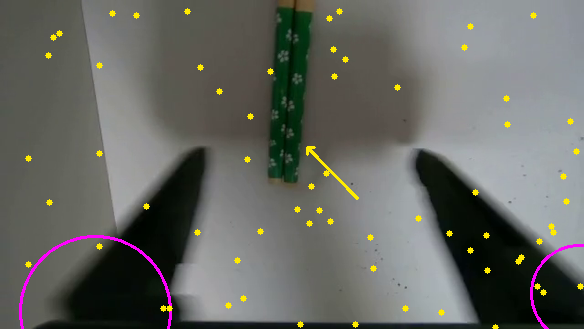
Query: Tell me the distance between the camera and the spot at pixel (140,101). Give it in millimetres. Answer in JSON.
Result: {"value_mm": 140}
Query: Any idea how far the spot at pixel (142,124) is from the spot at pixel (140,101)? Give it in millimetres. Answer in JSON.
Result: {"value_mm": 11}
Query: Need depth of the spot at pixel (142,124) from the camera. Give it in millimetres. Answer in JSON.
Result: {"value_mm": 145}
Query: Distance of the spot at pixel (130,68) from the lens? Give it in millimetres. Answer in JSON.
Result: {"value_mm": 134}
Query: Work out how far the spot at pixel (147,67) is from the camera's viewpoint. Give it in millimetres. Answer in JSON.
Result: {"value_mm": 134}
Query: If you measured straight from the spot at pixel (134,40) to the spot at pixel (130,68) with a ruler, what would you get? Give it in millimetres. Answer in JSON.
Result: {"value_mm": 12}
